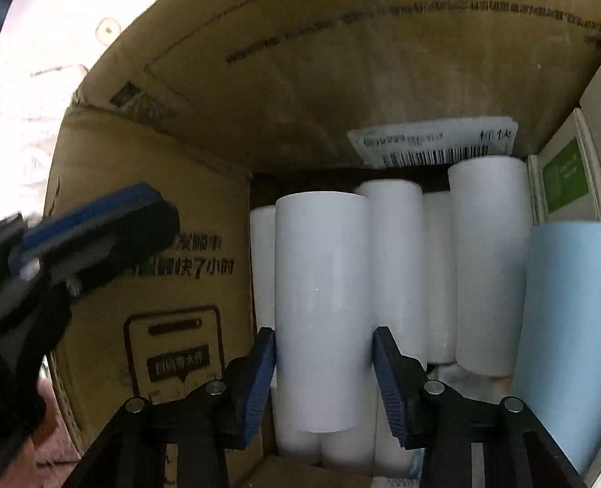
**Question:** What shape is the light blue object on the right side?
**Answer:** It is a cylinder.

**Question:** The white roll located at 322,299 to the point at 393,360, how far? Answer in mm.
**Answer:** 35 millimeters

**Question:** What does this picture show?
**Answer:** A black gripper holds a white roll over an open cardboard box that contains more white rolls and a light blue one.

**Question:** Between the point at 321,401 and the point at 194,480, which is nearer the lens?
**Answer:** the point at 194,480

